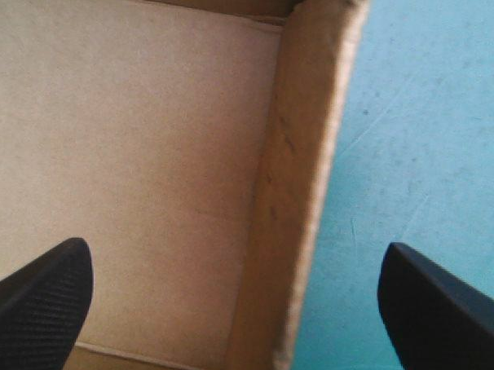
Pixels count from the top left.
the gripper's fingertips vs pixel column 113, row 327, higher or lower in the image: Higher.
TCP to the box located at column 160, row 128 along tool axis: 3.1 inches.
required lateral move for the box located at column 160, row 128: Left.
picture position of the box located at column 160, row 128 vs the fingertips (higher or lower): Higher.
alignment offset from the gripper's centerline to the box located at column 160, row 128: 1.4 inches to the left, 0.9 inches up.
